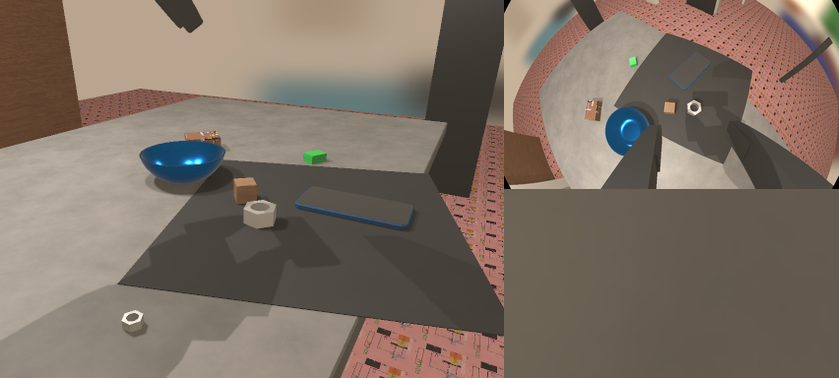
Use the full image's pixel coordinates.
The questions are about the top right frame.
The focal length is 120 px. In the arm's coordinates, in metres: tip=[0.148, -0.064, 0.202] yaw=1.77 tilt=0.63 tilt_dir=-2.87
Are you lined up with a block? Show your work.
Block: pixel (669, 107)
Spot straight below the gripper: (681, 133)
Offset right in the image ≈ -0.033 m
Offset up in the image ≈ 0.069 m
Image right, in the arm's axes = (cos(yaw), sin(yaw)) = (cos(1.77), sin(1.77)) = (-0.198, 0.980)
Image up, in the arm's axes = (-sin(yaw), cos(yaw)) = (-0.980, -0.198)
Move = offset right · image right + offset up · image up = -0.033 · (-0.198, 0.980) + 0.069 · (-0.980, -0.198) = (-0.061, -0.046) m
New position = tip + move = (0.148, -0.064) + (-0.061, -0.046) = (0.087, -0.110) m
Distance to move = √((-0.061)² + (-0.046)²) = 0.076 m
Lined up (within 0.02 m)? 0.076 ≥ 0.02, so no
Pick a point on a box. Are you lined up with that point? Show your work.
Box: pixel (593, 110)
Spot straight below the gripper: (681, 133)
Offset right in the image ≈ -0.282 m
Offset up in the image ≈ 0.057 m
Image right, in the arm's axes = (cos(yaw), sin(yaw)) = (cos(1.77), sin(1.77)) = (-0.198, 0.980)
Image up, in the arm's axes = (-sin(yaw), cos(yaw)) = (-0.980, -0.198)
Move = offset right · image right + offset up · image up = -0.282 · (-0.198, 0.980) + 0.057 · (-0.980, -0.198) = (0.000, -0.288) m
New position = tip + move = (0.148, -0.064) + (0.000, -0.288) = (0.148, -0.352) m
Distance to move = √(0.000² + (-0.288)²) = 0.288 m
Lined up (within 0.02 m)? 0.288 ≥ 0.02, so no
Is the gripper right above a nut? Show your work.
Nut: pixel (695, 104)
Spot straight below the gripper: (681, 133)
Offset right in the image ≈ 0.043 m
Offset up in the image ≈ 0.082 m
Image right, in the arm's axes = (cos(yaw), sin(yaw)) = (cos(1.77), sin(1.77)) = (-0.198, 0.980)
Image up, in the arm's axes = (-sin(yaw), cos(yaw)) = (-0.980, -0.198)
Move = offset right · image right + offset up · image up = 0.043 · (-0.198, 0.980) + 0.082 · (-0.980, -0.198) = (-0.089, 0.026) m
New position = tip + move = (0.148, -0.064) + (-0.089, 0.026) = (0.059, -0.038) m
Distance to move = √((-0.089)² + 0.026²) = 0.093 m
Lined up (within 0.02 m)? 0.093 ≥ 0.02, so no
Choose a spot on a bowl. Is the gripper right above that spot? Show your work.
Bowl: pixel (625, 128)
Spot straight below the gripper: (681, 133)
Offset right in the image ≈ -0.169 m
Offset up in the image ≈ 0.010 m
Image right, in the arm's axes = (cos(yaw), sin(yaw)) = (cos(1.77), sin(1.77)) = (-0.198, 0.980)
Image up, in the arm's axes = (-sin(yaw), cos(yaw)) = (-0.980, -0.198)
Move = offset right · image right + offset up · image up = -0.169 · (-0.198, 0.980) + 0.010 · (-0.980, -0.198) = (0.024, -0.168) m
New position = tip + move = (0.148, -0.064) + (0.024, -0.168) = (0.172, -0.232) m
Distance to move = √(0.024² + (-0.168)²) = 0.170 m
Lined up (within 0.02 m)? 0.170 ≥ 0.02, so no
